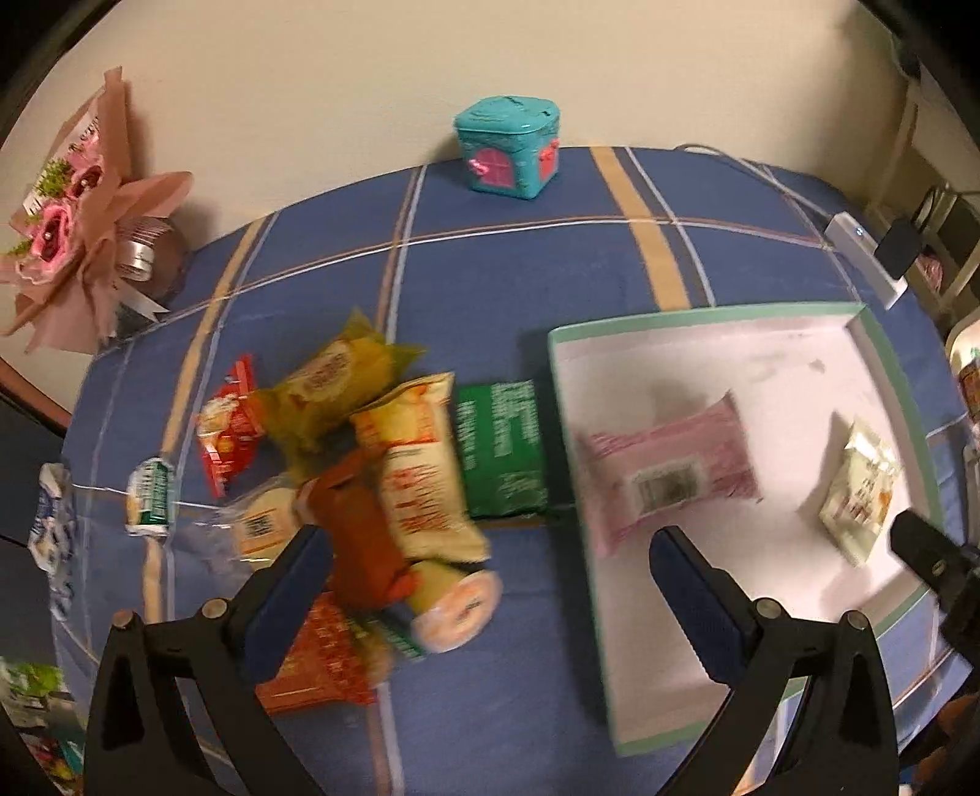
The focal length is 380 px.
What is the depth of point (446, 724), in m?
0.157
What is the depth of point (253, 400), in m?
0.214
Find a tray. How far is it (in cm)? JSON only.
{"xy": [804, 368], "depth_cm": 20.3}
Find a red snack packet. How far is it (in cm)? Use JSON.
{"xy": [229, 429], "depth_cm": 21.1}
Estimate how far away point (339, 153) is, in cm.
33.6
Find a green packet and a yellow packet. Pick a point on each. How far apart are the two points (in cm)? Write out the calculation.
Green packet: pixel (498, 438), depth ≈ 19.4 cm
Yellow packet: pixel (406, 424), depth ≈ 18.5 cm
Difference across the image ≈ 4.7 cm
Depth difference = 19.4 - 18.5 = 0.9 cm
Distance = sqrt(difference across the image^2 + depth difference^2) = sqrt(4.7^2 + 0.9^2) = 4.8 cm
